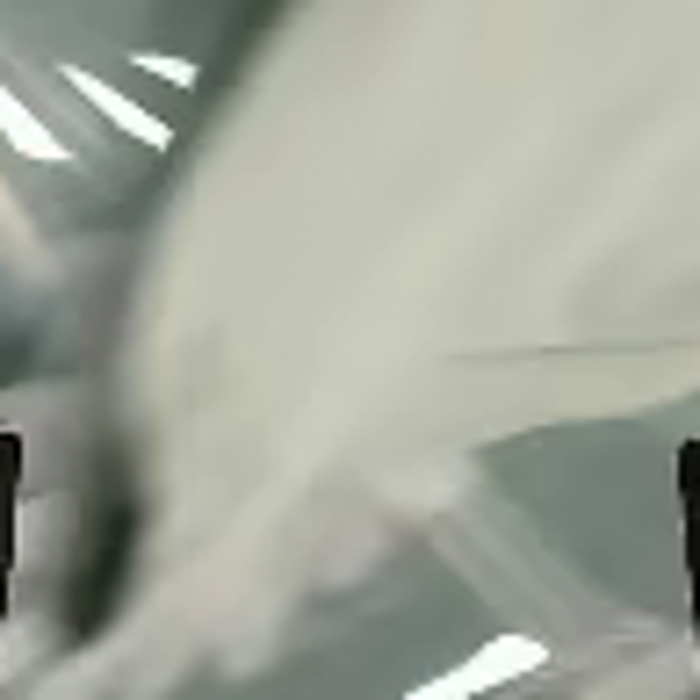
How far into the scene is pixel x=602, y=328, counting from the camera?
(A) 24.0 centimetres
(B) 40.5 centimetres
(A)
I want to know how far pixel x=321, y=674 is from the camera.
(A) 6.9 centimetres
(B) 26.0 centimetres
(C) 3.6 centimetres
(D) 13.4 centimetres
(B)
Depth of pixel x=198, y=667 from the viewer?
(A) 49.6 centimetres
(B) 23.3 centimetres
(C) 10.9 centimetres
(B)
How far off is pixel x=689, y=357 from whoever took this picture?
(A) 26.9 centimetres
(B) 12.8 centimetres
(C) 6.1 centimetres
(A)
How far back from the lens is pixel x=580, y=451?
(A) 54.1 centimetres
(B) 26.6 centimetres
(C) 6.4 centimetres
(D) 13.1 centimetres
(B)
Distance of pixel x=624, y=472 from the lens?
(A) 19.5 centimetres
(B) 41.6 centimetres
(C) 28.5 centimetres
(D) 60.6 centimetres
(C)
